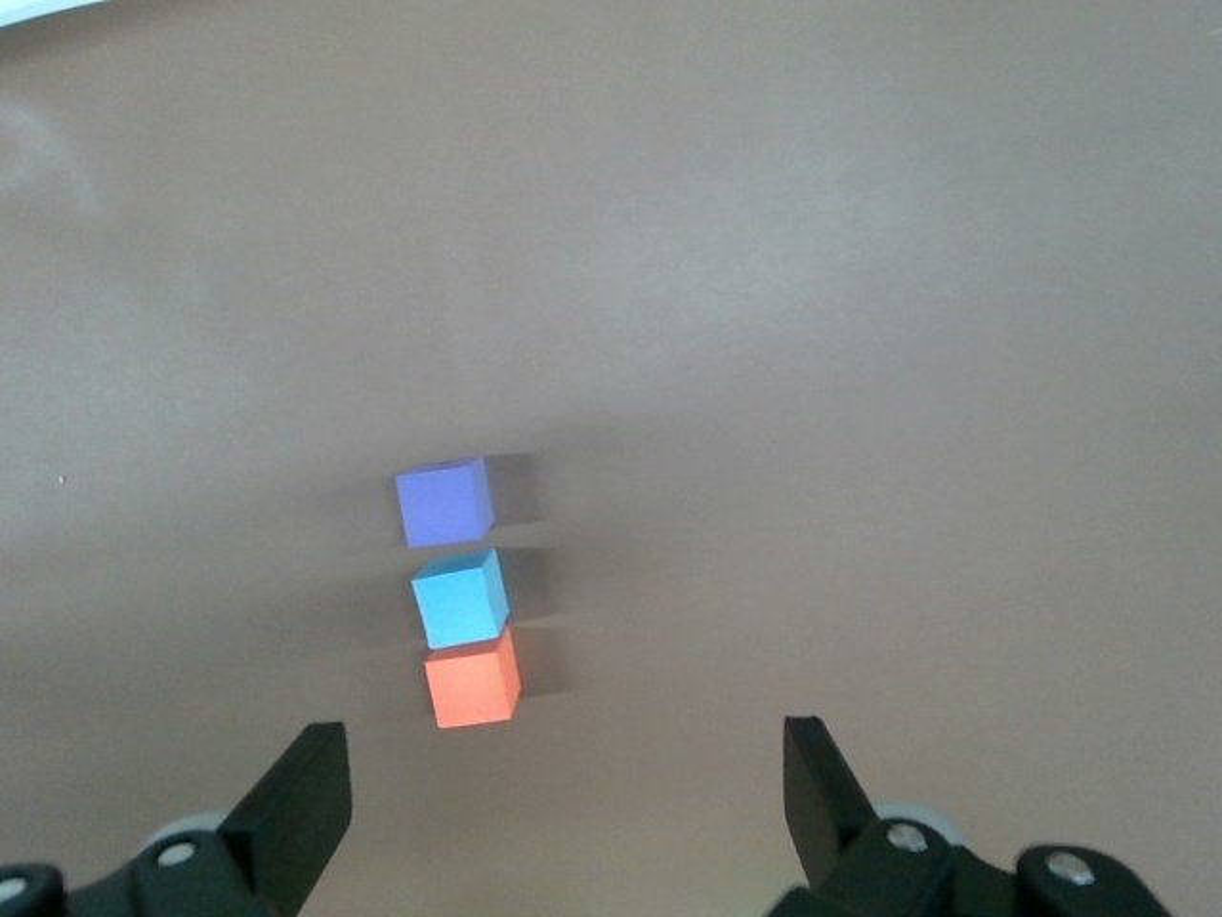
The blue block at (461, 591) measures 7.2 cm across.
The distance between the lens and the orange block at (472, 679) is 61.5 cm.
